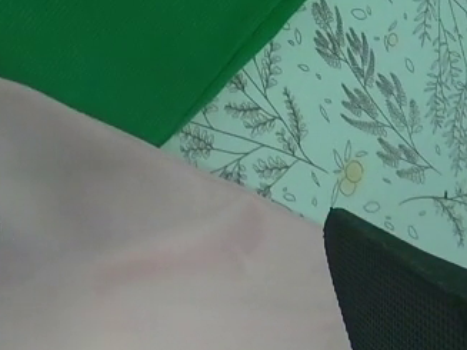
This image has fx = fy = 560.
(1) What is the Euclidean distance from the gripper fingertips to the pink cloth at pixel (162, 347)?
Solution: My estimate: 4.3 in.
